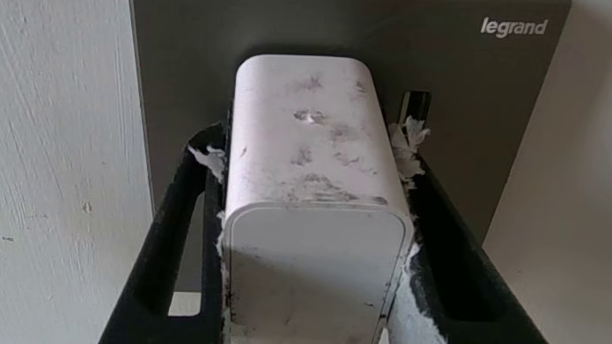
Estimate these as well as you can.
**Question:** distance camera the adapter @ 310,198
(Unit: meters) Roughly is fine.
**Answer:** 0.09

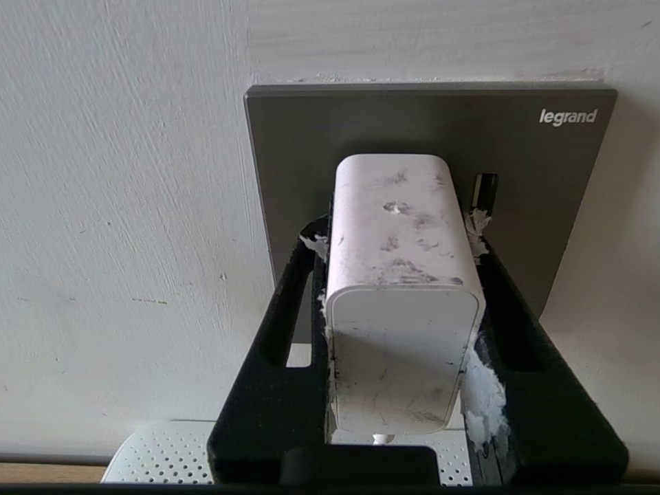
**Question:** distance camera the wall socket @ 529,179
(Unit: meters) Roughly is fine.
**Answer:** 0.11

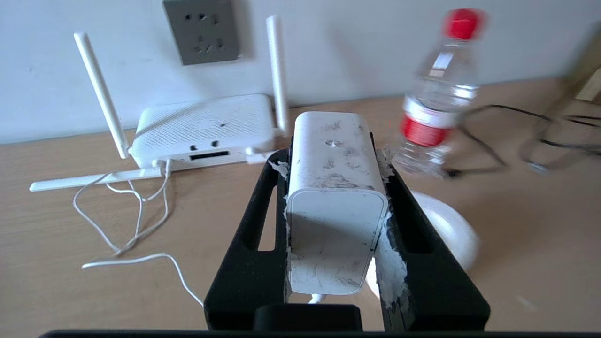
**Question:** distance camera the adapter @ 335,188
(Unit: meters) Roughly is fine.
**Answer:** 0.08

